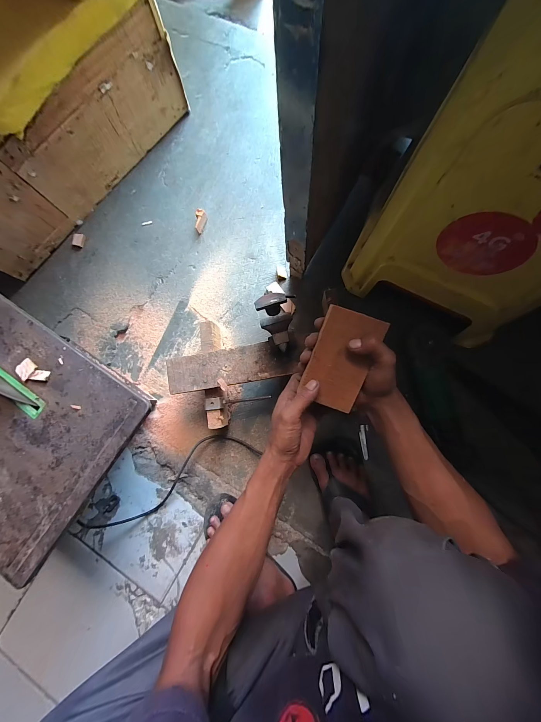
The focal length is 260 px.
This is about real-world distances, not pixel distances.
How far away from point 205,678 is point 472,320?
0.656 meters

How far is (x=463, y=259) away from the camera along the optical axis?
0.415 meters

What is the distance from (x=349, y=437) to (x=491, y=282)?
0.396 meters

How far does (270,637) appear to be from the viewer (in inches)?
15.13

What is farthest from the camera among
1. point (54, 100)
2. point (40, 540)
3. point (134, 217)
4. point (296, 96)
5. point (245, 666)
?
point (134, 217)

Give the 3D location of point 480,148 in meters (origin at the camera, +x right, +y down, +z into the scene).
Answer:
(0.234, -0.237, 0.288)

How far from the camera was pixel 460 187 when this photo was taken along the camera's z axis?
0.330 metres

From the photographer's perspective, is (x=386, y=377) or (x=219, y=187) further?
(x=219, y=187)

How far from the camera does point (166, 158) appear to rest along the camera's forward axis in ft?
2.527

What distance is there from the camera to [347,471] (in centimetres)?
57.5

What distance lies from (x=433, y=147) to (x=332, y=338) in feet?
0.858

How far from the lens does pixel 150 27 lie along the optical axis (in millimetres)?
601

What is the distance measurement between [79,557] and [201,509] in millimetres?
312

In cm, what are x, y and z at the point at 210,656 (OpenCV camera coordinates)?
(-6.6, 32.4, 28.4)

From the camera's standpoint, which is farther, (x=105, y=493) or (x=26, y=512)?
(x=105, y=493)

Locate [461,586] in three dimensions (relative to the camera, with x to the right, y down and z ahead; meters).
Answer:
(0.147, 0.173, 0.198)

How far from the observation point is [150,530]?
0.609 m

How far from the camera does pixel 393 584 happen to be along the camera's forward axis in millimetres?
197

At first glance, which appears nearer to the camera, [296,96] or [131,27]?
[296,96]

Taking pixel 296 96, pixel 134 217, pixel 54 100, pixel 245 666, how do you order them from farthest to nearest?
pixel 134 217
pixel 54 100
pixel 245 666
pixel 296 96

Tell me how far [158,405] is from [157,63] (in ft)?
2.854

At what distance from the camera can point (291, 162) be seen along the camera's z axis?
0.367 metres

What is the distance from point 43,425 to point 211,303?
43.0cm
